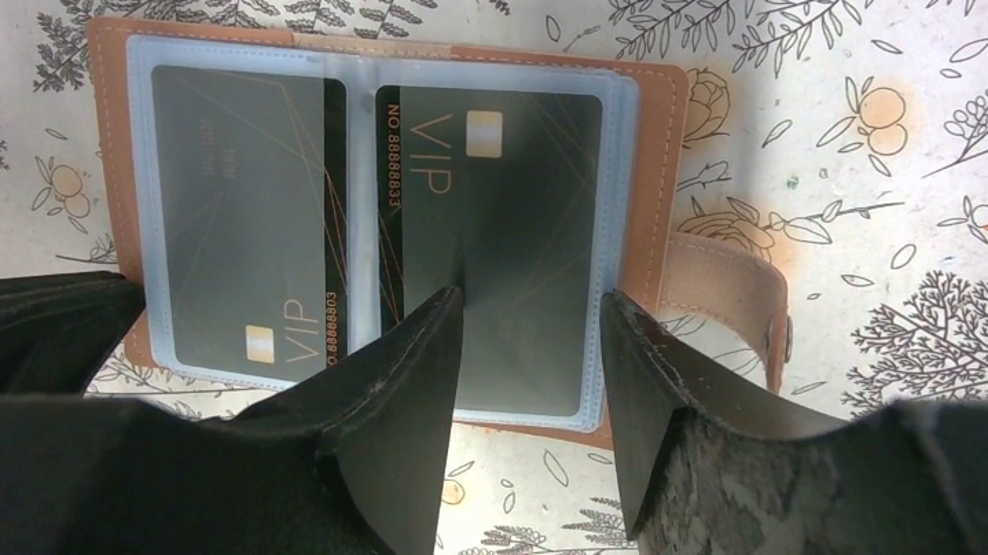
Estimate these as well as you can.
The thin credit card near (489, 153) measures 5.4 centimeters across.
